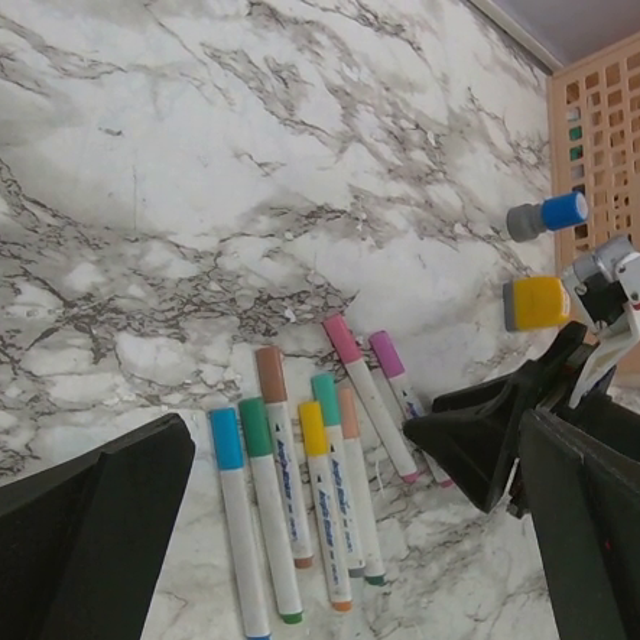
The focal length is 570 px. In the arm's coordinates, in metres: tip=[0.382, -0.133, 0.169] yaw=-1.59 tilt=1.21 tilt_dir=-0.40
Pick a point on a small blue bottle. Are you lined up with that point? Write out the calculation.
Small blue bottle: pixel (549, 217)
Where the gripper would land if lowered vertically: (126, 439)
Error right in the image: about 0.321 m
Error up in the image: about 0.189 m
Image right, in the arm's axes = (cos(yaw), sin(yaw)) = (cos(-1.59), sin(-1.59)) = (-0.019, -1.000)
Image up, in the arm's axes = (-sin(yaw), cos(yaw)) = (1.000, -0.019)
Move = error right * image right + error up * image up = 0.321 * (-0.019, -1.000) + 0.189 * (1.000, -0.019) = (0.183, -0.325) m
New position = tip + move = (0.382, -0.133) + (0.183, -0.325) = (0.565, -0.458) m
Distance to move = sqrt(0.183^2 + (-0.325)^2) = 0.373 m
Lined up (within 0.02 m)? 0.373 >= 0.02, so no
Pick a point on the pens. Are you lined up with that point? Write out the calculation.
Pens: pixel (296, 491)
Where the gripper would land if lowered vertically: (126, 439)
Error right in the image: about 0.089 m
Error up in the image: about -0.027 m
Image right, in the arm's axes = (cos(yaw), sin(yaw)) = (cos(-1.59), sin(-1.59)) = (-0.019, -1.000)
Image up, in the arm's axes = (-sin(yaw), cos(yaw)) = (1.000, -0.019)
Move = error right * image right + error up * image up = 0.089 * (-0.019, -1.000) + (-0.027) * (1.000, -0.019) = (-0.029, -0.088) m
New position = tip + move = (0.382, -0.133) + (-0.029, -0.088) = (0.353, -0.221) m
Distance to move = sqrt((-0.029)^2 + (-0.088)^2) = 0.093 m
Lined up (within 0.02 m)? 0.093 >= 0.02, so no
